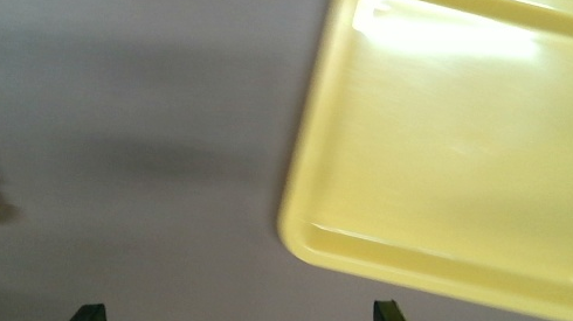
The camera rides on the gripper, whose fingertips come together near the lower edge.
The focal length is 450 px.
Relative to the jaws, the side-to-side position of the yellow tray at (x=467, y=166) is 188 mm to the right.
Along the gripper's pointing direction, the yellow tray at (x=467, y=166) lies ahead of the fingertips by 238 mm.
